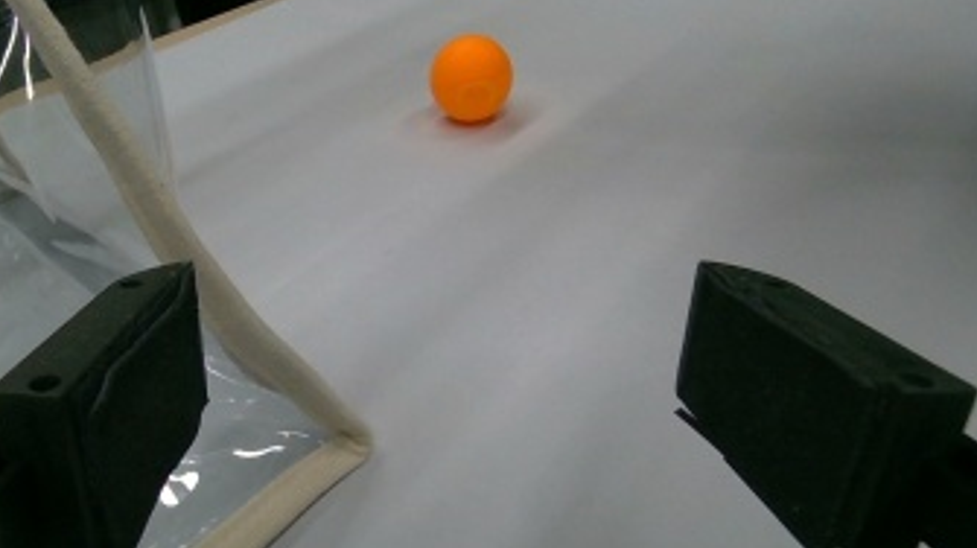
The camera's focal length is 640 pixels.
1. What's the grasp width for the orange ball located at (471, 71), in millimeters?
39
